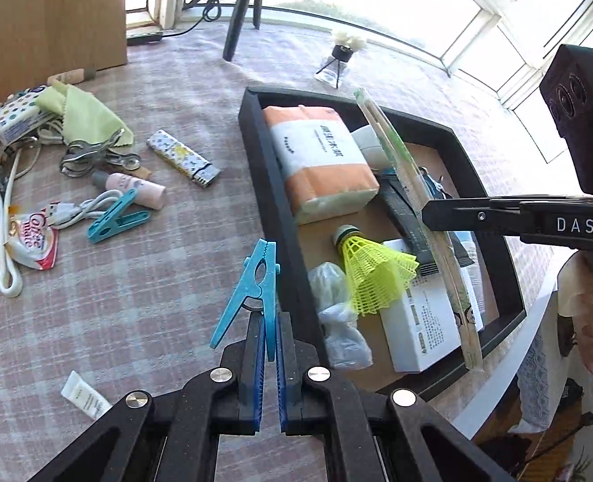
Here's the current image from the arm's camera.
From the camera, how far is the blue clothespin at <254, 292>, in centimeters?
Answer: about 11.7 cm
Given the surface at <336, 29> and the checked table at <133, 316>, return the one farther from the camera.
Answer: the surface at <336, 29>
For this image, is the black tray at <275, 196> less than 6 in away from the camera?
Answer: no
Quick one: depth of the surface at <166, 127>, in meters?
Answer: about 0.243 m
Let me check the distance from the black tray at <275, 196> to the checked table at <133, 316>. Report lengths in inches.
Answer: about 5.6 in
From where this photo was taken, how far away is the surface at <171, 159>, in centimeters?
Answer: about 22.4 cm
